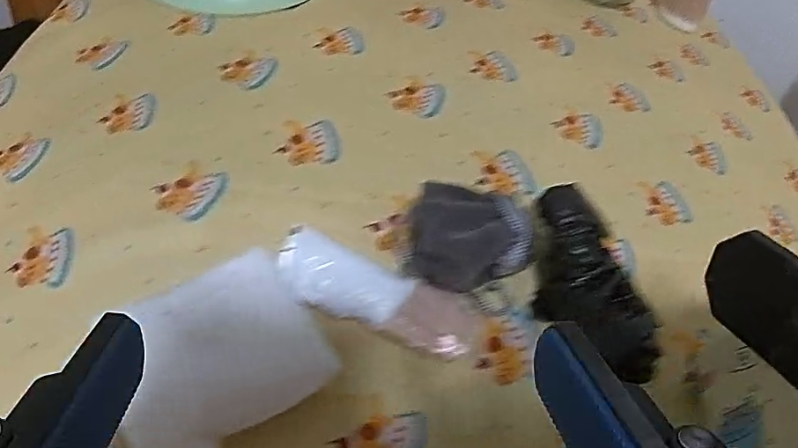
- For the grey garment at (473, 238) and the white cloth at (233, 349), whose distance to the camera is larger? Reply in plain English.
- For the grey garment at (473, 238) versus the white cloth at (233, 349), the deeper object is the grey garment.
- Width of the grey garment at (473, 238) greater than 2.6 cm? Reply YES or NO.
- YES
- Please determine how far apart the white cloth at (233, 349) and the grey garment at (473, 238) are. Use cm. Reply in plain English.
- The real-world distance between the white cloth at (233, 349) and the grey garment at (473, 238) is approximately 11.3 cm.
